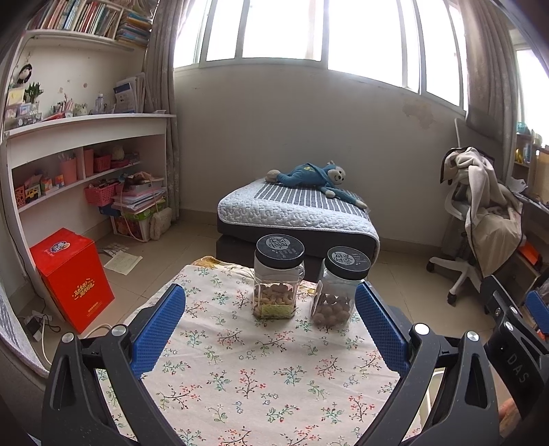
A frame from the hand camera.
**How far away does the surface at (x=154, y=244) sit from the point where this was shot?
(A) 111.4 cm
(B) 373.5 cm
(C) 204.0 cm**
(A) 111.4 cm

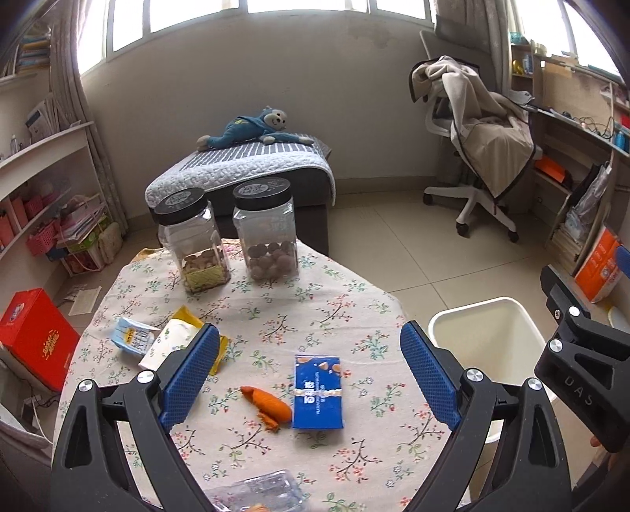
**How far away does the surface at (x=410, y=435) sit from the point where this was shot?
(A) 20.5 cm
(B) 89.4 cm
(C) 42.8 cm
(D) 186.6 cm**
(A) 20.5 cm

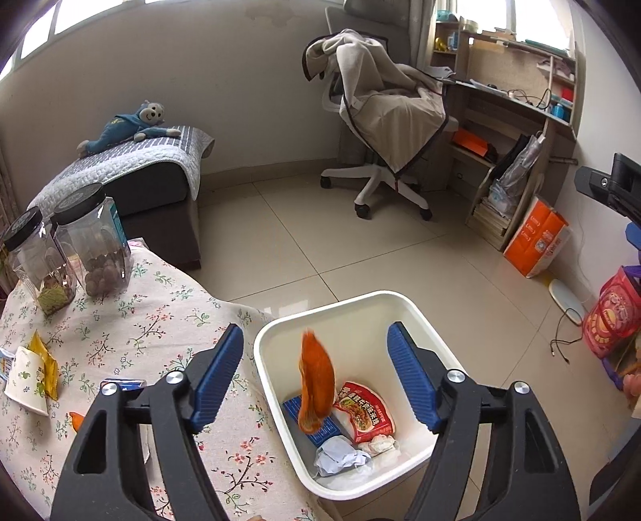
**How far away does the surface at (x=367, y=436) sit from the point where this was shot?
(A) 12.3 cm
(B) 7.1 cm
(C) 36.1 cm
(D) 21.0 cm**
(C) 36.1 cm

